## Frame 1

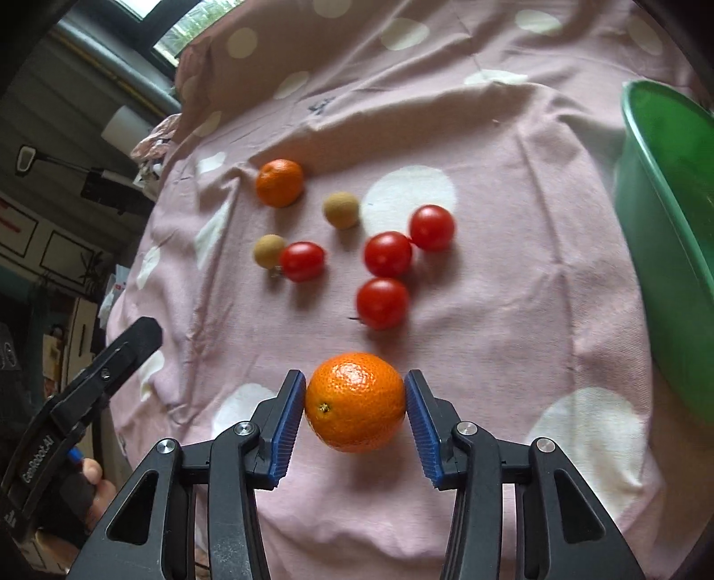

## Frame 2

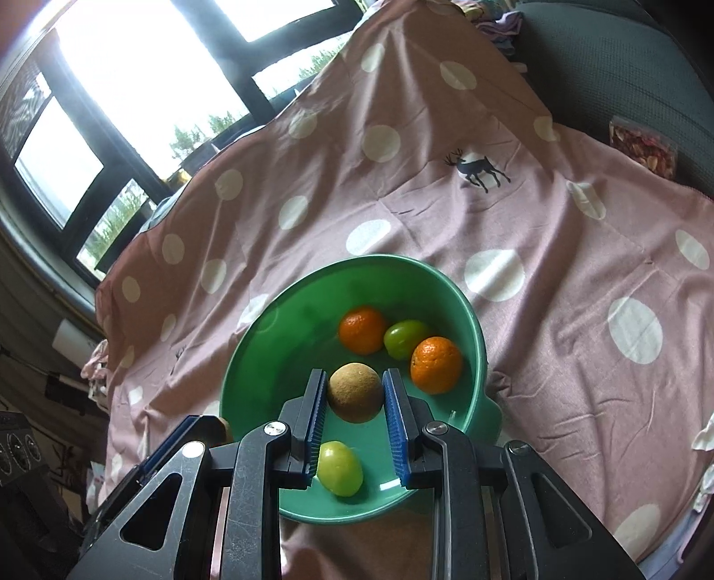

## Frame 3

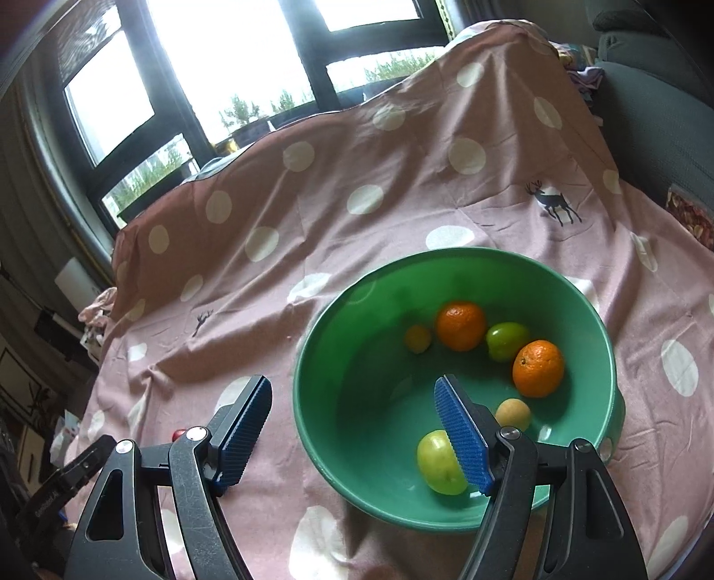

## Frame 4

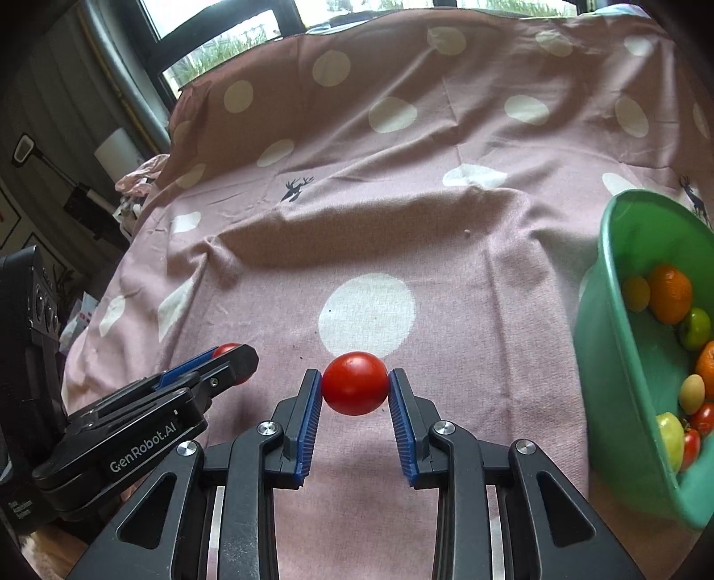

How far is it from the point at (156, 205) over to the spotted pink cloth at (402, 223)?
The actual distance between the point at (156, 205) and the spotted pink cloth at (402, 223) is close to 0.507 m.

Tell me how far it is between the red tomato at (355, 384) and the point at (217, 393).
Measured in 3D, the distance from the red tomato at (355, 384) to the point at (217, 393) is 0.075 m.

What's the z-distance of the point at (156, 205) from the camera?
In camera coordinates, the point at (156, 205) has a depth of 0.421 m.

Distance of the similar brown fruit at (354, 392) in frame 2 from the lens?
The similar brown fruit at (354, 392) in frame 2 appears at a camera distance of 0.110 m.

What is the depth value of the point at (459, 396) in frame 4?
The distance between the lens and the point at (459, 396) in frame 4 is 0.140 m.

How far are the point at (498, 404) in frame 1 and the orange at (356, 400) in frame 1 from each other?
The Euclidean distance from the point at (498, 404) in frame 1 to the orange at (356, 400) in frame 1 measures 0.073 m.

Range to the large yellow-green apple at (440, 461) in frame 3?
The range from the camera to the large yellow-green apple at (440, 461) in frame 3 is 0.143 m.

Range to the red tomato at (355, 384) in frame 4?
Along the camera's viewing axis, the red tomato at (355, 384) in frame 4 is 0.111 m out.

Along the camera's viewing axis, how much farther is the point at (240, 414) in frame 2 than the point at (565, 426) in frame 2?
The additional distance from the camera to the point at (240, 414) in frame 2, beyond the point at (565, 426) in frame 2, is 0.067 m.

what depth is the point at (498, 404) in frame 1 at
The point at (498, 404) in frame 1 sits 0.116 m from the camera.

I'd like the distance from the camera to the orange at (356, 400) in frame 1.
Relative to the camera, the orange at (356, 400) in frame 1 sits at a depth of 0.100 m.

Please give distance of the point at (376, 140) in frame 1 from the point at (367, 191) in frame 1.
The distance separating the point at (376, 140) in frame 1 and the point at (367, 191) in frame 1 is roughly 0.047 m.

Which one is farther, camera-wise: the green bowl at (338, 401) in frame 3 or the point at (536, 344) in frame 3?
Out of the green bowl at (338, 401) in frame 3 and the point at (536, 344) in frame 3, the one further from the camera is the green bowl at (338, 401) in frame 3.

